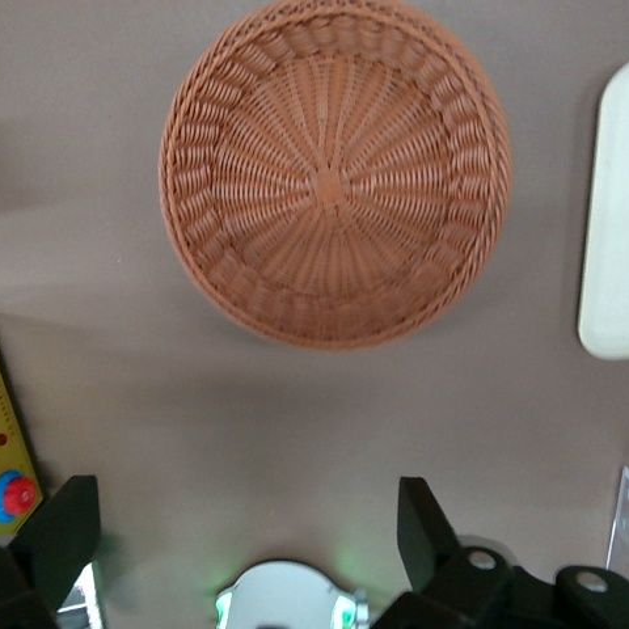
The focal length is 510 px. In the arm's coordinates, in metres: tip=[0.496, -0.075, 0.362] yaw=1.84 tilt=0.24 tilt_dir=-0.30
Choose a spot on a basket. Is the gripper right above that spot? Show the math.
Basket: pixel (332, 171)
Going straight down, the gripper lands at: (321, 246)
Gap right in the image ~ 0.008 m
Gap up in the image ~ 0.070 m
Image right, in the arm's axes = (cos(yaw), sin(yaw)) = (cos(1.84), sin(1.84)) = (-0.266, 0.964)
Image up, in the arm's axes = (-sin(yaw), cos(yaw)) = (-0.964, -0.266)
Move = gap right * image right + gap up * image up = 0.008 * (-0.266, 0.964) + 0.070 * (-0.964, -0.266) = (-0.070, -0.011) m
Target = tip + move = (0.496, -0.075) + (-0.070, -0.011) = (0.426, -0.086) m
Length of the move = sqrt((-0.070)**2 + (-0.011)**2) = 0.071 m
Lined up (within 0.02 m)? 0.071 >= 0.02, so no
